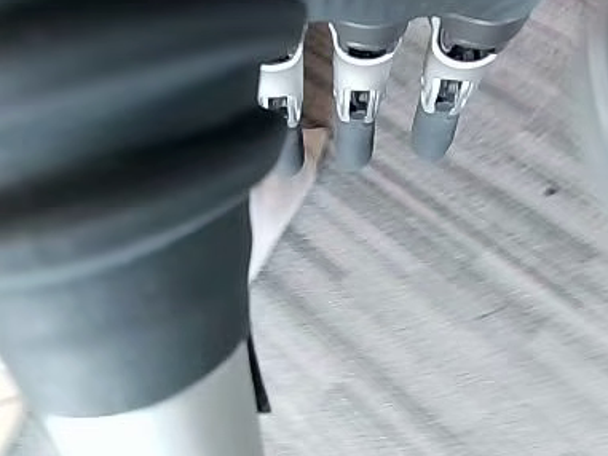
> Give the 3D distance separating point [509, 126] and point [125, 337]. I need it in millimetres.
580mm
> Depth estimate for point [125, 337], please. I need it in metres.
0.064m
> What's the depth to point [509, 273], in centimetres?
57.1cm
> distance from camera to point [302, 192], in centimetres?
67.7cm
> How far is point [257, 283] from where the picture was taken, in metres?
0.723m
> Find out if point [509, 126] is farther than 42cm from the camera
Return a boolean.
true
